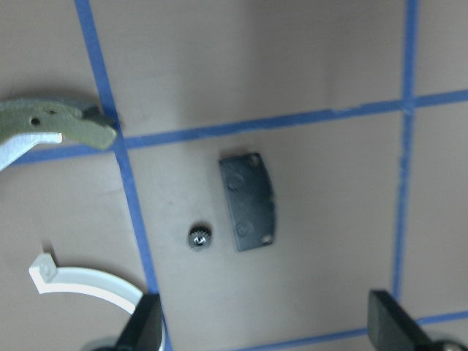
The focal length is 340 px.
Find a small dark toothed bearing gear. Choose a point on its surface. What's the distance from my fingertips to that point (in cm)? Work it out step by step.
Where the fingertips would meet: at (262, 298), depth ≈ 16.0 cm
Small dark toothed bearing gear: at (200, 233), depth ≈ 29.8 cm
Ahead = object depth - fingertip depth = 29.8 - 16.0 = 13.8 cm
Right of the fingertips ≈ -4.3 cm
Down from the fingertips ≈ -0.8 cm
Total distance = √(ahead² + right² + down²) = √(13.8² + (-4.3)² + (-0.8)²) = 14.5 cm
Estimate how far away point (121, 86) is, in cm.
26.0
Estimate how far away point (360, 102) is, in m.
0.278
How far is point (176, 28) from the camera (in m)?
0.248
